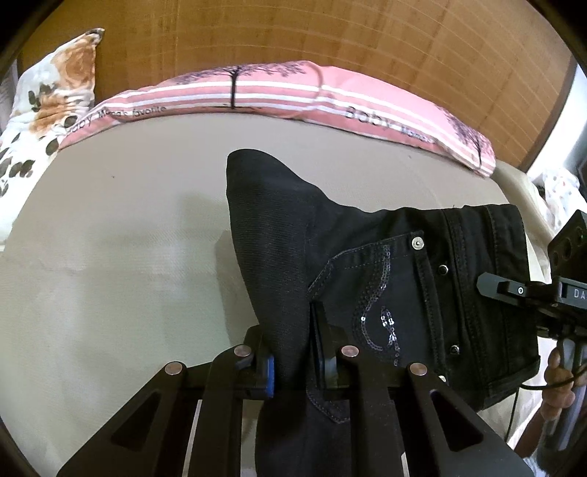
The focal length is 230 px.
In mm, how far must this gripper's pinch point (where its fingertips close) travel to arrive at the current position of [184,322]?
100

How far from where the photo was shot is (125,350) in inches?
5.43

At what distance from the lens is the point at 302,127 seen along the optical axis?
34.6 cm

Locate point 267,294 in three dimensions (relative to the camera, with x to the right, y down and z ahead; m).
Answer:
(-0.011, 0.019, 0.091)

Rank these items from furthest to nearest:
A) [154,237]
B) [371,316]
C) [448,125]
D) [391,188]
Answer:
[448,125], [391,188], [154,237], [371,316]

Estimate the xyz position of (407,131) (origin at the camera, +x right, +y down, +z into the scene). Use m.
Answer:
(0.217, -0.222, 0.353)

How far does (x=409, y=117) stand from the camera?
33.8cm

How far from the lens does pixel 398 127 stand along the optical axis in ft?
1.139

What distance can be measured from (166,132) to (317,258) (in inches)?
13.16

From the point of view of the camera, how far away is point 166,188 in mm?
232

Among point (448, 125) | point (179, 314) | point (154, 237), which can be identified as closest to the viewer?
point (179, 314)

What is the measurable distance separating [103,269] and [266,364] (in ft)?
0.686

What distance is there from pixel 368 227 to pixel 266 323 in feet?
0.314

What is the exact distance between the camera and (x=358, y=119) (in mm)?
339

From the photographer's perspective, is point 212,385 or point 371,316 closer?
point 212,385

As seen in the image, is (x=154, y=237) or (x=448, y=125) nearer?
(x=154, y=237)

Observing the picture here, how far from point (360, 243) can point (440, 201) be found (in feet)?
0.927

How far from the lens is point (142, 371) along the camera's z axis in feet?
0.437

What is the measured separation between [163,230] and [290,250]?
0.169 metres

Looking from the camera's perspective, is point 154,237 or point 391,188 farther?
point 391,188

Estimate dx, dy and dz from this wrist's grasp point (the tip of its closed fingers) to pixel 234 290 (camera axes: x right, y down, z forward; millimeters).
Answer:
(-51, 1, 57)

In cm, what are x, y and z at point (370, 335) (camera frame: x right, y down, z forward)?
(4.5, 5.1, 12.1)

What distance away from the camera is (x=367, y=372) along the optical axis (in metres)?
0.061

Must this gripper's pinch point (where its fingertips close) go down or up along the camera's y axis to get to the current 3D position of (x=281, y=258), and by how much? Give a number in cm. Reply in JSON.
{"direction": "up", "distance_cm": 3.1}

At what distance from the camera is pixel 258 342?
81 millimetres

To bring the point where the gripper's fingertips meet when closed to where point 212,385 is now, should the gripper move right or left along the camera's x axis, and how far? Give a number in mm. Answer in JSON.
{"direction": "left", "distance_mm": 24}

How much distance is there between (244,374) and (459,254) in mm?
154
